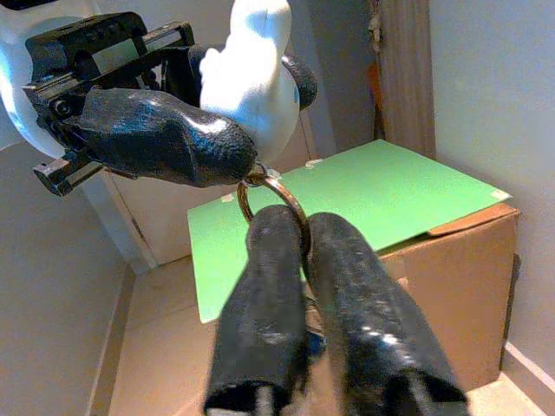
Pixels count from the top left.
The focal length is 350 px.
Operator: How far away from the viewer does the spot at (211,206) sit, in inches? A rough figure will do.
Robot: 36 in or so.
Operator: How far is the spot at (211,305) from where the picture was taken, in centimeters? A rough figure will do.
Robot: It's roughly 60 cm from the lens.
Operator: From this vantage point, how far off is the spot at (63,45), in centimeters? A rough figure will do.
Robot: Around 13 cm.
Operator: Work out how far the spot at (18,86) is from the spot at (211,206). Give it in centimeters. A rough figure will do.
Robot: ~77 cm
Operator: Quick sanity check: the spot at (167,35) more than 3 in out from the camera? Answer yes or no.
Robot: yes
